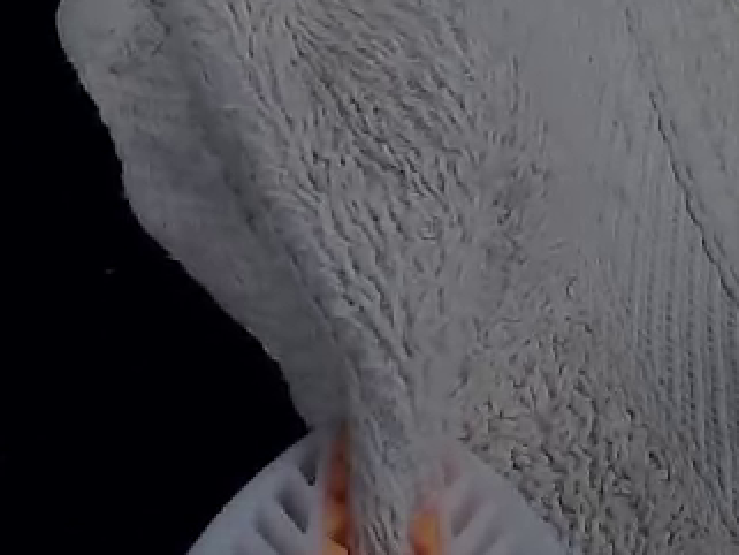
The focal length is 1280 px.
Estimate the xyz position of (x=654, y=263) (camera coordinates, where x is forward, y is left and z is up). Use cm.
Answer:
(15.1, -3.4, 0.2)

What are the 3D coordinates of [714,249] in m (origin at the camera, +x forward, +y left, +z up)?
(0.151, -0.042, 0.003)

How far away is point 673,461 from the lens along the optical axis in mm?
141

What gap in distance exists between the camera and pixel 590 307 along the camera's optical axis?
0.148m

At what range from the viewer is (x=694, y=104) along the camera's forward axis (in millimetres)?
160

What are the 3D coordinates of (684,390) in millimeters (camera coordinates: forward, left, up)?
(145, -37, -13)

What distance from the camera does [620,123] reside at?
0.516 ft

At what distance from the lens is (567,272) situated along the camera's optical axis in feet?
0.491

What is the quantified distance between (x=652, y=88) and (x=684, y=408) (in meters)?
0.043

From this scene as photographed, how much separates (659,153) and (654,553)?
0.051m

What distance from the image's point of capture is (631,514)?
5.45 inches

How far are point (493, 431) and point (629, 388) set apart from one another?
1.7 cm

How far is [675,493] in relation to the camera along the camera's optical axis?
0.458ft

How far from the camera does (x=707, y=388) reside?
0.473 feet

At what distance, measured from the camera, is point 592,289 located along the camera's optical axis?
0.490 ft

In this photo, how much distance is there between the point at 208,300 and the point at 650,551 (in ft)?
0.208
